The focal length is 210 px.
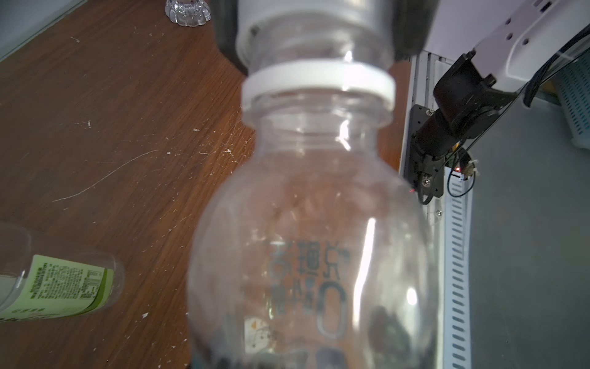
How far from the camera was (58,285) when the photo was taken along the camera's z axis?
0.580ft

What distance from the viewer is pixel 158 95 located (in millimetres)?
364

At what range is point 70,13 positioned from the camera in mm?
410

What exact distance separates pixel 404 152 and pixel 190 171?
0.385 metres

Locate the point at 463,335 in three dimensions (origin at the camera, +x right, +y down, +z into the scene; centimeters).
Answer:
(23.6, 17.5, 28.9)

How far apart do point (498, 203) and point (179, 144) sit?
1.897 feet

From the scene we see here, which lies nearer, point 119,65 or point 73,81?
point 73,81

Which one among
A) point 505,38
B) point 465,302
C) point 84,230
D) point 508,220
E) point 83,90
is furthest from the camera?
point 508,220

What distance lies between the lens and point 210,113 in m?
0.365

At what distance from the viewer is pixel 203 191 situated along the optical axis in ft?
1.011

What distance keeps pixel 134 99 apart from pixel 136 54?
0.108 m

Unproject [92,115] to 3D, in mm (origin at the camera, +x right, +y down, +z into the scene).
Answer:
(-323, -127, 329)

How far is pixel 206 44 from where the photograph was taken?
434 mm

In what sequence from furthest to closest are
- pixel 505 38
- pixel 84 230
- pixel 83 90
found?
pixel 83 90
pixel 84 230
pixel 505 38

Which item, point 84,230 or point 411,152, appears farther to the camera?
point 411,152

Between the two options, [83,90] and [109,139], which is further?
[83,90]

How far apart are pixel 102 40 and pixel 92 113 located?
0.173 m

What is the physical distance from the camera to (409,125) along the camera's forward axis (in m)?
0.424

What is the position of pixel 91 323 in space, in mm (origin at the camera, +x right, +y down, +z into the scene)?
(-230, 128, 231)

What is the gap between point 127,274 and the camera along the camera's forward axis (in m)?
0.255

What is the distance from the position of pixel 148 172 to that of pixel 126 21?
352 mm

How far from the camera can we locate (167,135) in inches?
13.22

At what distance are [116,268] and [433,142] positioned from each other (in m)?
0.490
